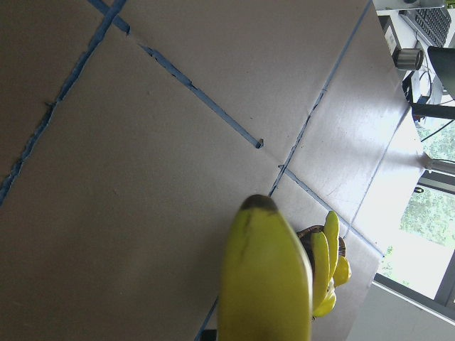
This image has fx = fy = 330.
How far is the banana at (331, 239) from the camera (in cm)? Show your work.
True size: about 13.2 cm
Opposite edges: (331, 211), (331, 277)
Size in pixels = 277 - 211 = 66 px
Depth = focal length * true size / size in pixels = 330 * 13.2 / 66 = 66.0 cm
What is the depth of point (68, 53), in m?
0.323
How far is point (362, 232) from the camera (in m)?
0.989
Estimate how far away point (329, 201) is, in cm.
78.7
